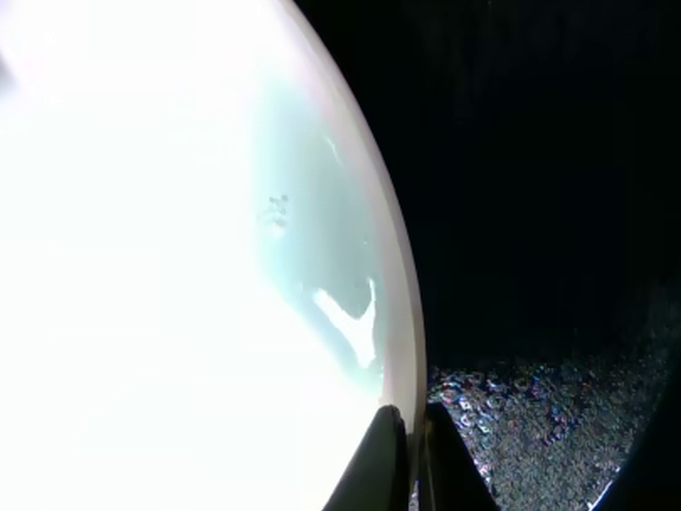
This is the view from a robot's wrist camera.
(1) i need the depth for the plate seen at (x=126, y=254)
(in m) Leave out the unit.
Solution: 0.122
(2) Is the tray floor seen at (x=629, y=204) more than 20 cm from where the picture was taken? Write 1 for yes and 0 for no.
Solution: 0
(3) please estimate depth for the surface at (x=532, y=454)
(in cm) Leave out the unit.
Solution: 10.9
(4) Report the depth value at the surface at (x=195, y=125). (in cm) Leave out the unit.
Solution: 11.2
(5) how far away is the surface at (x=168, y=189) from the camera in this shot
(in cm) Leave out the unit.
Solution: 11.6
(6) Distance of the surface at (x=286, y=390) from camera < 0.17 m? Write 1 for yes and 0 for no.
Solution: 1
